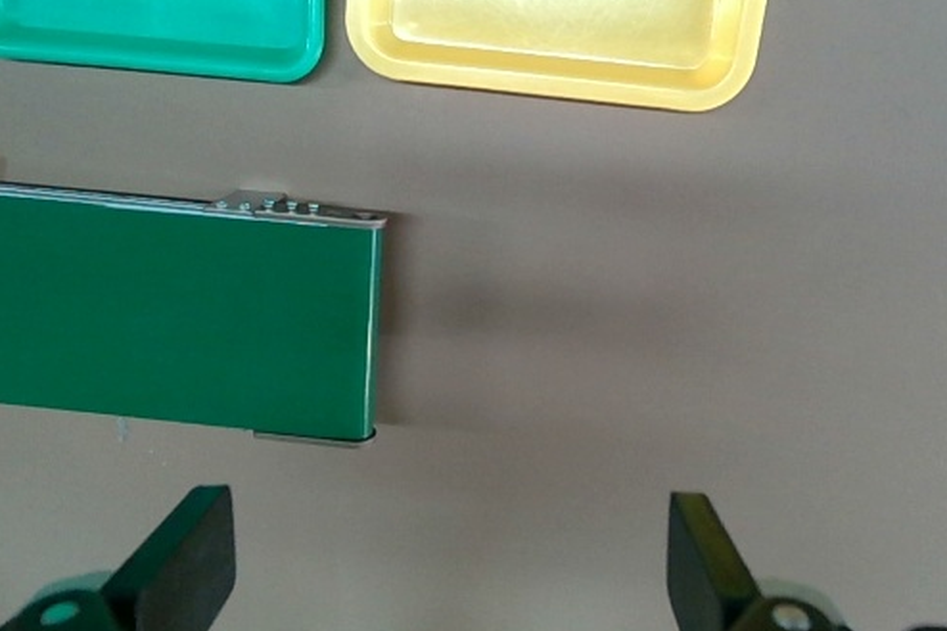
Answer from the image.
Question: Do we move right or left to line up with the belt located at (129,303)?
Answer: Left, as far as I can tell.

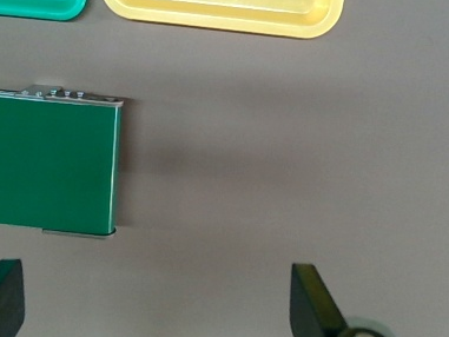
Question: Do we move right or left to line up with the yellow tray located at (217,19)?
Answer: Right, as far as I can tell.

